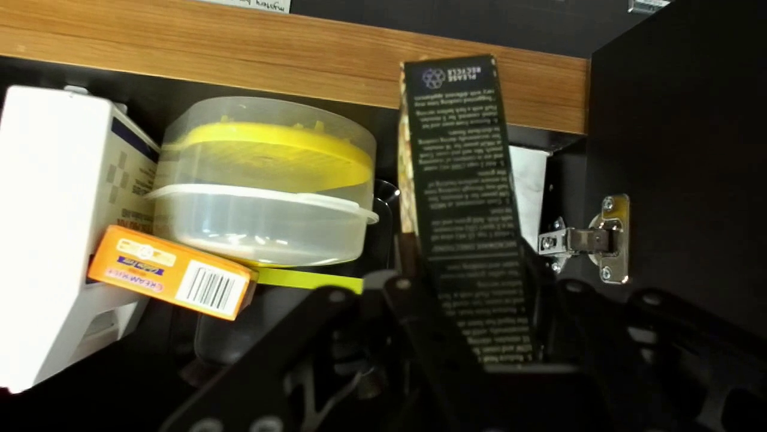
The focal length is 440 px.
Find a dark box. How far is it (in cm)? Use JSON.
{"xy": [461, 180], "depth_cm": 14.2}
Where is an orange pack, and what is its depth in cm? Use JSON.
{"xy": [174, 273], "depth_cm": 31.5}
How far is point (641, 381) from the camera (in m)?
0.08
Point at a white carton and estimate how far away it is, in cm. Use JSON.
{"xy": [54, 197], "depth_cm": 29.6}
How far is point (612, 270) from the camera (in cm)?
26.0
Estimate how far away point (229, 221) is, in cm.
30.3
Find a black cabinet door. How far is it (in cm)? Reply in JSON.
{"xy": [690, 168], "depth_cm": 21.6}
